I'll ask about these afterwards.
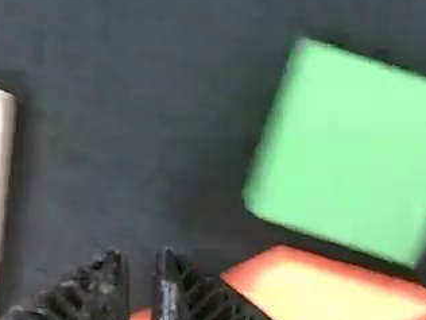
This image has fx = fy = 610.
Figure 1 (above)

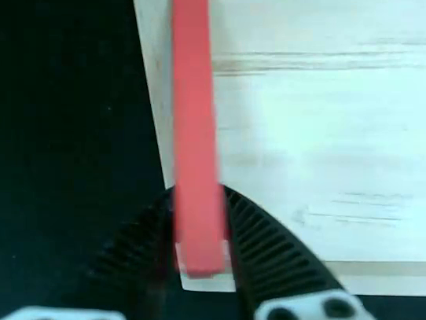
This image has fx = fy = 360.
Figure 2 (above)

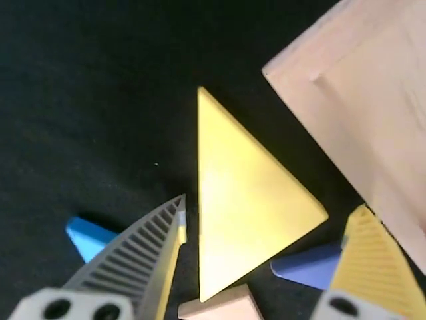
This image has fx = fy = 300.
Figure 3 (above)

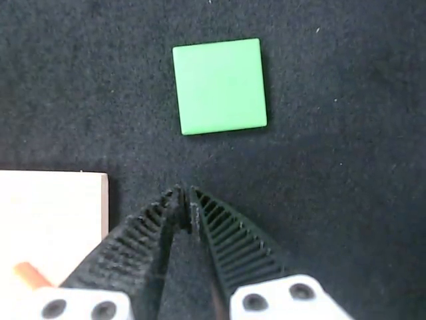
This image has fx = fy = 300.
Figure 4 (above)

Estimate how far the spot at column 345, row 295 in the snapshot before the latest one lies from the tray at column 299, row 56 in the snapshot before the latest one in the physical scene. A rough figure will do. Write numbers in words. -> Six centimetres.
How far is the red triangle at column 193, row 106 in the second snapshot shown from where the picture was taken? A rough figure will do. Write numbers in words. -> Ten centimetres.
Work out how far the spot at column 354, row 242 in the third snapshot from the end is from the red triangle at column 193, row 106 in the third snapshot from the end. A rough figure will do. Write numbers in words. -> Nine centimetres.
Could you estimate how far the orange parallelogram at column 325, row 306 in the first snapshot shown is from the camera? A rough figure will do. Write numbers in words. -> Thirteen centimetres.
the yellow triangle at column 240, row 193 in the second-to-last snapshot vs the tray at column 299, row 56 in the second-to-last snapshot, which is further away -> The yellow triangle.
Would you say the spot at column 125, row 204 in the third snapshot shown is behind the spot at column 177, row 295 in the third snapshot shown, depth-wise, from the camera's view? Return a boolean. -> False
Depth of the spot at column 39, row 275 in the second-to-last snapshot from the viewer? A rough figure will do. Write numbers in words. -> Thirteen centimetres.
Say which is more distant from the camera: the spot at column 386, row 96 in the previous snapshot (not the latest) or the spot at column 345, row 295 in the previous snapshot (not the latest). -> The spot at column 386, row 96 in the previous snapshot (not the latest).
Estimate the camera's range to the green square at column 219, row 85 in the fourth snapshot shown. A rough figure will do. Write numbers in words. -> Thirteen centimetres.
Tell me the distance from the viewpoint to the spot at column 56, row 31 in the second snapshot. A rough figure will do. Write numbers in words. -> Eleven centimetres.
